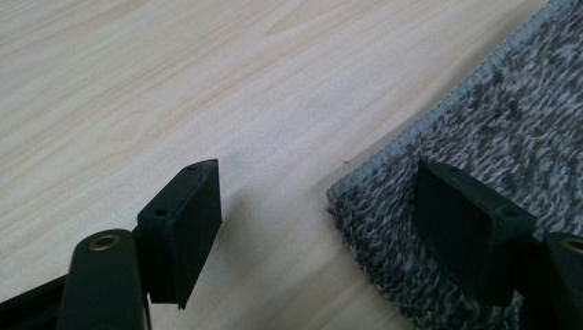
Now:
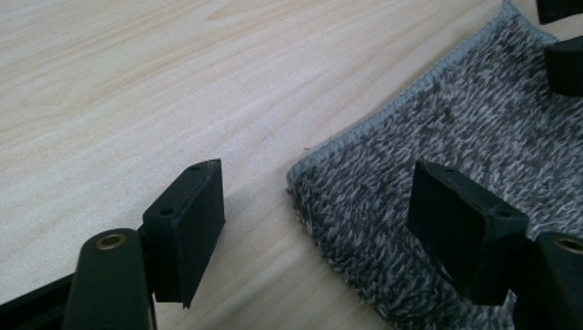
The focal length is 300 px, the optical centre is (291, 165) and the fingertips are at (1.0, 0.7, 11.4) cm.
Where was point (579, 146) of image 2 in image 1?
out of view
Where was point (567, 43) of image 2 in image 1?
out of view
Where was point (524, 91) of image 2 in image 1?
out of view
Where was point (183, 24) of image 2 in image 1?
[241, 43]
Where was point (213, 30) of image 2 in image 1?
[272, 47]
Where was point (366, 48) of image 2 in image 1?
[445, 51]
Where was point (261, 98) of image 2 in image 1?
[327, 121]
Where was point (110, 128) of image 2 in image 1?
[177, 161]
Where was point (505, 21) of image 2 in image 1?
out of view
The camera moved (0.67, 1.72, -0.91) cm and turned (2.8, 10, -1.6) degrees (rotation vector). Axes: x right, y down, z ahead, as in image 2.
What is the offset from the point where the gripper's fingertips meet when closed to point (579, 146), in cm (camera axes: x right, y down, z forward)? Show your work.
Same point in image 1: out of view, so can't triangulate
Depth ~ 14.0 cm
Right of the camera ~ 13.6 cm
Down from the camera ~ -0.9 cm
Offset = (right, down, depth) - fingertips = (13.6, -0.9, 14.0) - (1.0, 0.7, 11.4) = (12.6, -1.6, 2.6) cm
Would the fingertips close on that exact spot? no
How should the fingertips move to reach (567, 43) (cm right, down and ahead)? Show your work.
Same point in image 1: out of view, so can't triangulate
Depth ~ 13.6 cm
Right of the camera = (x - centre x) * depth / focal length = (567 - 291) * 13.6 / 300 = 12.5 cm
Down from the camera = (y - centre y) * depth / focal length = (43 - 165) * 13.6 / 300 = -5.5 cm
Offset = (right, down, depth) - fingertips = (12.5, -5.5, 13.6) - (1.0, 0.7, 11.4) = (11.5, -6.2, 2.2) cm
Would the fingertips close on that exact spot? no
